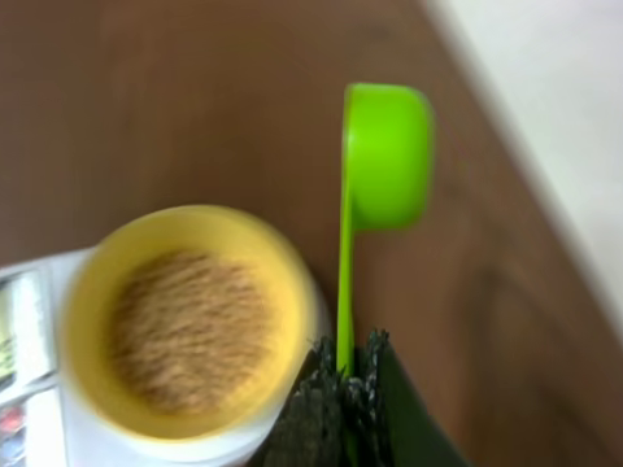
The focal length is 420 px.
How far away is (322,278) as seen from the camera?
0.321 metres

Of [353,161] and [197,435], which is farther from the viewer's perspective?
[197,435]

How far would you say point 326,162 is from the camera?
14.26 inches

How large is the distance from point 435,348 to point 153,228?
0.215m

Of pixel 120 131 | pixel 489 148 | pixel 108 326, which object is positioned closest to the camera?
pixel 108 326

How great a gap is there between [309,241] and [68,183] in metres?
0.183

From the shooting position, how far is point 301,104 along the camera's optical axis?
382 mm

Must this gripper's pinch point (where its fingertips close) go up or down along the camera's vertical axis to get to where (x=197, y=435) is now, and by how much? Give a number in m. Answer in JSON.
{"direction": "down", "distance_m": 0.059}

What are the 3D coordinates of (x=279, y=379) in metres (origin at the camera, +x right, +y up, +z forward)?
(-0.018, -0.084, 0.245)

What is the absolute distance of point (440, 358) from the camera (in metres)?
0.310

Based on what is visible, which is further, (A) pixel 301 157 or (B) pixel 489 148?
(B) pixel 489 148

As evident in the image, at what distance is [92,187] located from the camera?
0.321 meters

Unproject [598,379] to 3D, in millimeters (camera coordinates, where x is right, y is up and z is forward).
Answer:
(233, -118, 323)

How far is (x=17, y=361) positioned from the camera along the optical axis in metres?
0.254

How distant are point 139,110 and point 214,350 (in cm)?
21.9

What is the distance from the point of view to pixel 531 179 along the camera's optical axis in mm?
392

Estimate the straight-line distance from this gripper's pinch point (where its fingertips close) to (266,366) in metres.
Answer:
0.162

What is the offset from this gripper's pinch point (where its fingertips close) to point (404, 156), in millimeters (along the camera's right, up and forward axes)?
(18, 55, 16)

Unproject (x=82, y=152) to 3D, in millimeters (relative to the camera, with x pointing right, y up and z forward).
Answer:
(-174, 62, 331)

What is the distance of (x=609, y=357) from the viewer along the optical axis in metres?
0.332

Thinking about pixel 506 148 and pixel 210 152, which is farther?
pixel 506 148

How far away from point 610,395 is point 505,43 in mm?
337

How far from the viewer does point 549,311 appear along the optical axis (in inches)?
13.38

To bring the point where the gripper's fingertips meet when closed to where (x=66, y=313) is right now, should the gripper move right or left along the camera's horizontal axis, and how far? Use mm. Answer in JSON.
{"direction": "left", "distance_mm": 121}

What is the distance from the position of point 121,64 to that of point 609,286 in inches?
18.50

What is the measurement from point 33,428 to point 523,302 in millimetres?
348

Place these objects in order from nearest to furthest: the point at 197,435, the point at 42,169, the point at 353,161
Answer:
the point at 353,161 → the point at 197,435 → the point at 42,169
